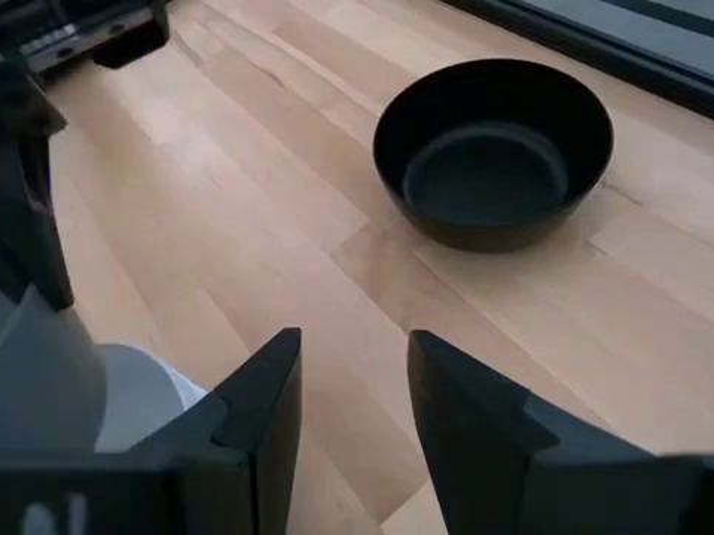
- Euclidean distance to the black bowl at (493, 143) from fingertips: 34 centimeters
